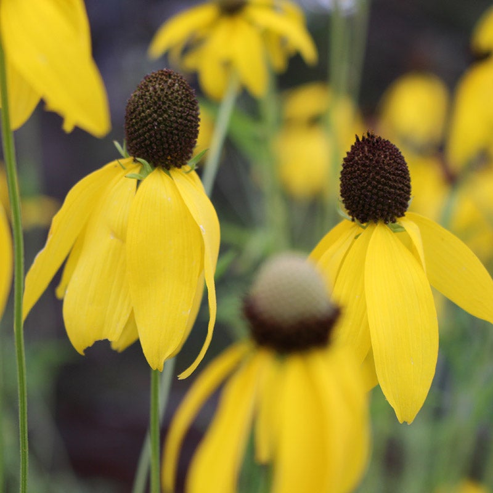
How wide is the flower head at x=137, y=238 where the fingers would close on it?
Answer: 3 centimeters.
Give me the depth of the flower head at x=137, y=238.
Answer: 18 centimeters.
How long is the flower head at x=137, y=238, measured along its longest visible side?
Answer: 5 centimeters.
would the textured seed cone at x=162, y=119 be more than 3 centimeters across
Yes or no?
Answer: No.
